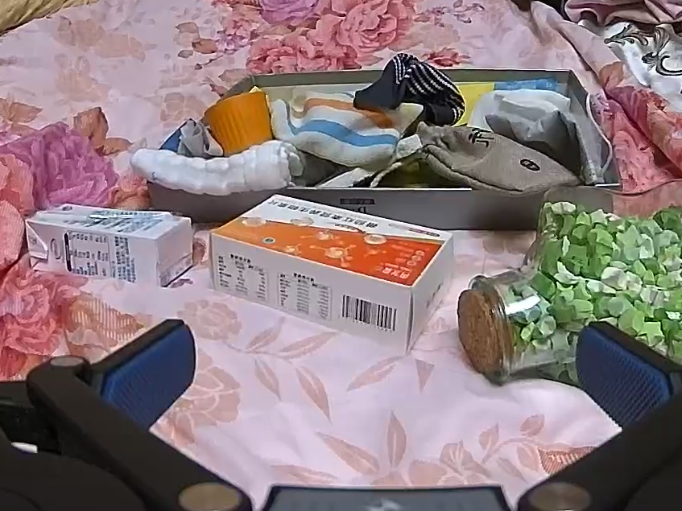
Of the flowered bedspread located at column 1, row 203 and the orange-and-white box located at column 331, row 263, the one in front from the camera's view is the orange-and-white box.
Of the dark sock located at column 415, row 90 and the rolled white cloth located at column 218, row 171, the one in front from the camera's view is the rolled white cloth.
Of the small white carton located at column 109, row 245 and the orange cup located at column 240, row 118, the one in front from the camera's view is the small white carton.
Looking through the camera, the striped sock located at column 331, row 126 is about 42.9 centimetres away.
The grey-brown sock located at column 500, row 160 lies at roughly 39.2 centimetres from the camera.
